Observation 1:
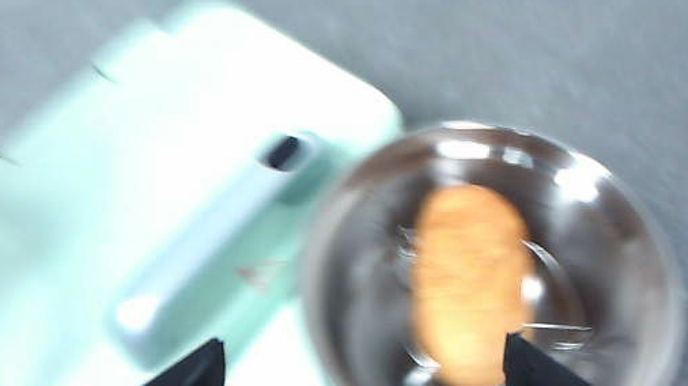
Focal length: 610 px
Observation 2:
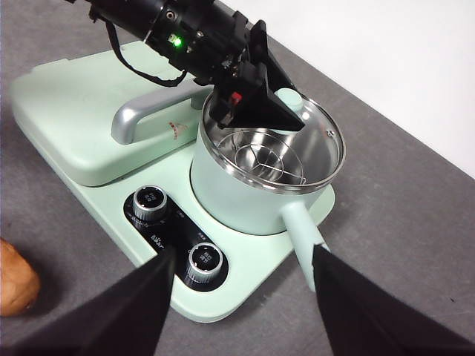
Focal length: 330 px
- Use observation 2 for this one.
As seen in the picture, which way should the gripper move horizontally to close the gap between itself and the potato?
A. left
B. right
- A
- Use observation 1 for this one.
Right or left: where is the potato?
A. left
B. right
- B
